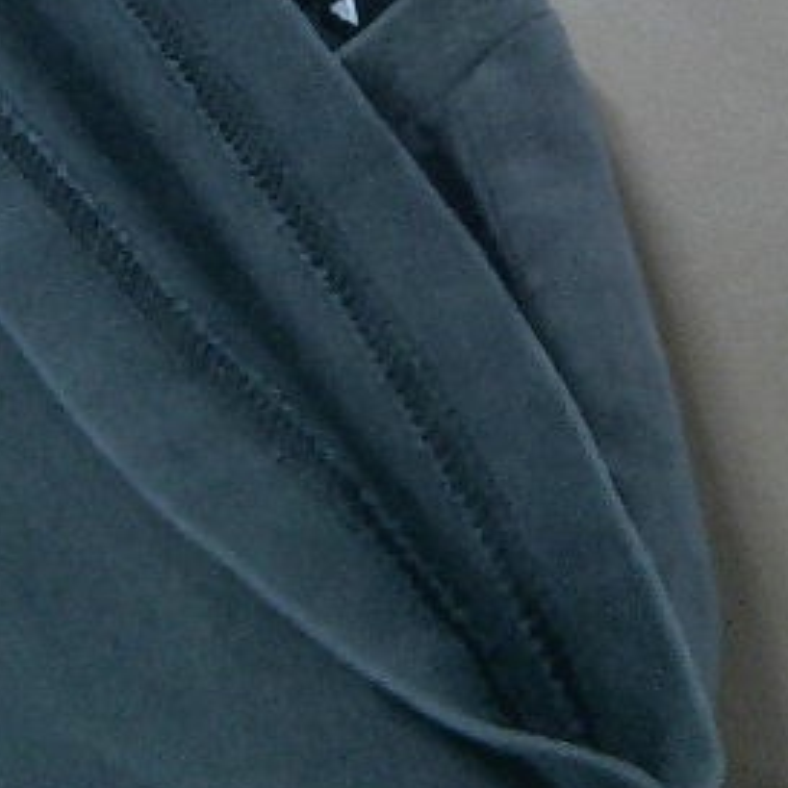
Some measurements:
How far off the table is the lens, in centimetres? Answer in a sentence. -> The lens's height over the table is 22.2 centimeters.
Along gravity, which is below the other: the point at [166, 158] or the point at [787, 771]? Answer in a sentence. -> The one that's lower is the point at [787, 771].
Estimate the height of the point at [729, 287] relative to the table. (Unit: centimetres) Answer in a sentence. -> Measured up from the table, the point at [729, 287] is at 0.0 centimeters.
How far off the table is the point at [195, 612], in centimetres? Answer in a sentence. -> Relative to the table, the height of the point at [195, 612] is 2.7 centimeters.
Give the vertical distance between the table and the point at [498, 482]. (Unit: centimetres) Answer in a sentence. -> The point at [498, 482] is 3.7 centimeters above the table.
